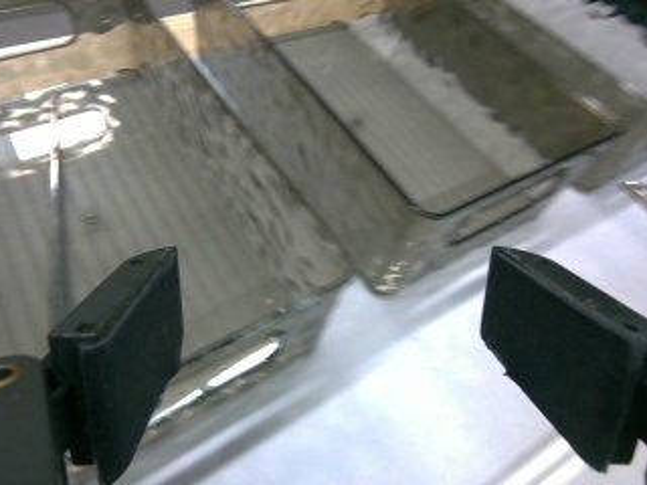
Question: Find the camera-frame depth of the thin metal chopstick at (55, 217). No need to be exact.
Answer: 0.24 m

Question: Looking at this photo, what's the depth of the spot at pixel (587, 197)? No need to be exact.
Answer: 0.33 m

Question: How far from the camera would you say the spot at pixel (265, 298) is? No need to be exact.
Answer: 0.24 m

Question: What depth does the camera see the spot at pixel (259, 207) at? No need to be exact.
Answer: 0.23 m

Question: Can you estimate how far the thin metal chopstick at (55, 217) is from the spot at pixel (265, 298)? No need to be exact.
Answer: 0.13 m

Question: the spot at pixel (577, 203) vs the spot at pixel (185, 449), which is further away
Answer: the spot at pixel (577, 203)

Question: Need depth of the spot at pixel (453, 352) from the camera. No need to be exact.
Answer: 0.24 m

